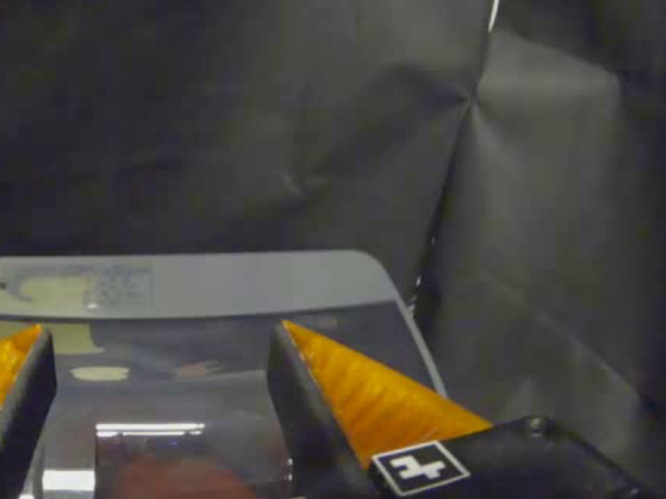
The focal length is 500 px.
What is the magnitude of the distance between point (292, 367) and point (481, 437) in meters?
0.06

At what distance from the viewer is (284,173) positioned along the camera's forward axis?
0.81 meters

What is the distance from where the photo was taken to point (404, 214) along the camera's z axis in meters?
0.81

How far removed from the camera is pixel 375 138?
0.75 metres

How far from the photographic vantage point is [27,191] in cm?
69.1

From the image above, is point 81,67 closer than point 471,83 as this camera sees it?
Yes

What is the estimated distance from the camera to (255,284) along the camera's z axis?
403 mm

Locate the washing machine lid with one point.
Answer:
[156,445]

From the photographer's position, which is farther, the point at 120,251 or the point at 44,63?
the point at 120,251

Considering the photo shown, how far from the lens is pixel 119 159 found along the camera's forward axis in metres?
0.71

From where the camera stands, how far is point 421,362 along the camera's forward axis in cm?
38.2

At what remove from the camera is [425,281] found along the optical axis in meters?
0.87

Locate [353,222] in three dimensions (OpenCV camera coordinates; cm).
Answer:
(3.4, -5.1, 84.6)

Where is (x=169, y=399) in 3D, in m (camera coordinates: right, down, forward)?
(-0.109, 0.132, 0.344)

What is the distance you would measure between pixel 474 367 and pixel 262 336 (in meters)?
0.55

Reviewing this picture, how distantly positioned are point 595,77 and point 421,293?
0.49m

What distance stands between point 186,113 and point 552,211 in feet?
1.83

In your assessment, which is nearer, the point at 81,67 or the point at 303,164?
the point at 81,67
